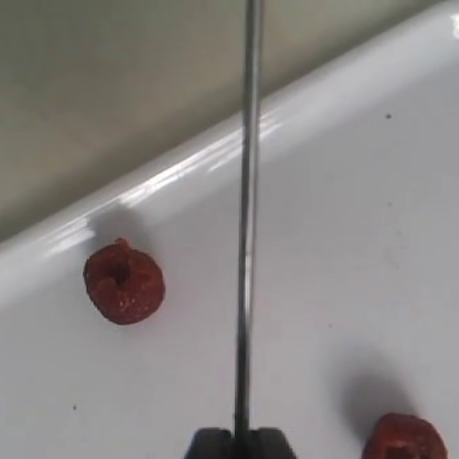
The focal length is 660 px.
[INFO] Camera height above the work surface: 208mm
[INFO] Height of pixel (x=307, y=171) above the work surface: 0mm
